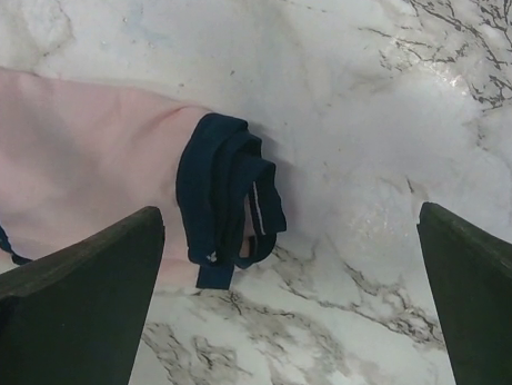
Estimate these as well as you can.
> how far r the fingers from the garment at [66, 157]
The fingertips are 122 mm from the garment at [66, 157].
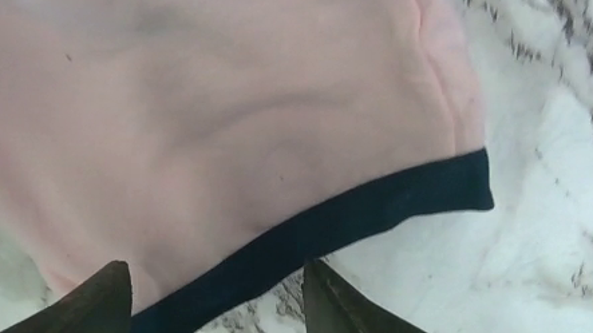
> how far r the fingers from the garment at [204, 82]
The fingertips are 55 mm from the garment at [204, 82].
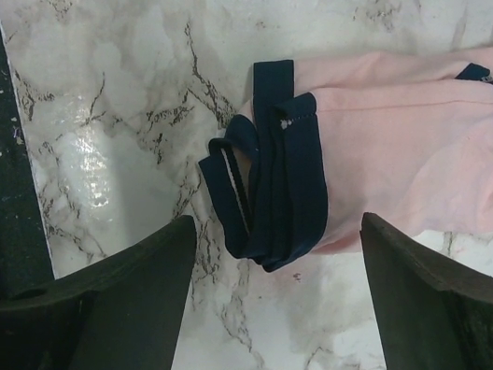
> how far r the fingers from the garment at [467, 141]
The fingertips are 96 mm from the garment at [467, 141].
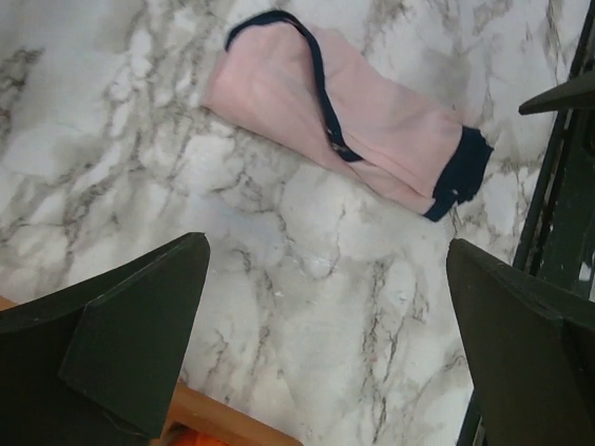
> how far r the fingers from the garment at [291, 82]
The fingertips are 188 mm from the garment at [291, 82].
